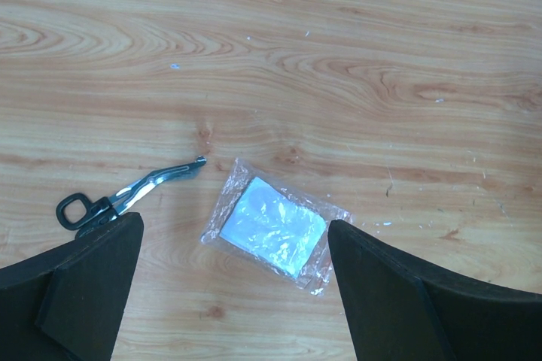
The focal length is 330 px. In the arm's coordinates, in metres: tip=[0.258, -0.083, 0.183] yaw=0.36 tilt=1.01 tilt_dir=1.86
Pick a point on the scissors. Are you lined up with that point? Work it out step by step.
Scissors: at (104, 210)
Going straight down, the gripper lands at: (214, 225)
Gap right in the image: about -0.104 m
Gap up in the image: about 0.011 m
Image right, in the arm's axes = (cos(yaw), sin(yaw)) = (cos(0.36), sin(0.36)) = (0.936, 0.352)
Image up, in the arm's axes = (-sin(yaw), cos(yaw)) = (-0.352, 0.936)
Move = gap right * image right + gap up * image up = -0.104 * (0.936, 0.352) + 0.011 * (-0.352, 0.936) = (-0.101, -0.026) m
Goal = tip + move = (0.258, -0.083) + (-0.101, -0.026) = (0.157, -0.109) m
Length of the move = sqrt((-0.101)^2 + (-0.026)^2) = 0.104 m
Lined up (within 0.02 m)? 0.104 >= 0.02, so no
